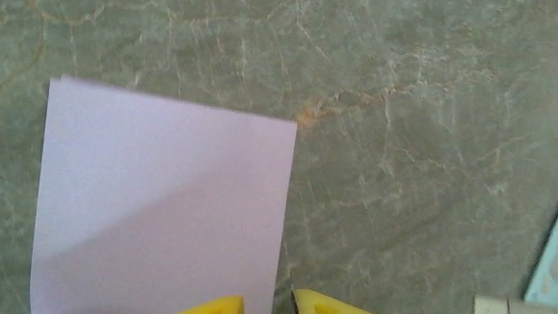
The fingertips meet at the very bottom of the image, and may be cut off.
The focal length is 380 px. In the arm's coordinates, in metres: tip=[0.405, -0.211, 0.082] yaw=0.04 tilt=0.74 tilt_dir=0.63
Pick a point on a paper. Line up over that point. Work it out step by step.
Paper: pixel (164, 191)
Spot straight below the gripper: (165, 250)
Offset right in the picture: about 0.001 m
Offset up in the picture: about 0.023 m
Picture right, in the arm's axes = (cos(yaw), sin(yaw)) = (cos(0.04), sin(0.04)) = (0.999, 0.040)
Picture up, in the arm's axes = (-sin(yaw), cos(yaw)) = (-0.040, 0.999)
Move = offset right * picture right + offset up * picture up = 0.001 * (0.999, 0.040) + 0.023 * (-0.040, 0.999) = (0.000, 0.023) m
Goal = tip + move = (0.405, -0.211) + (0.000, 0.023) = (0.405, -0.188) m
Length of the move = sqrt(0.000^2 + 0.023^2) = 0.023 m
Lined up before moving (within 0.02 m)? 0.023 >= 0.02, so no
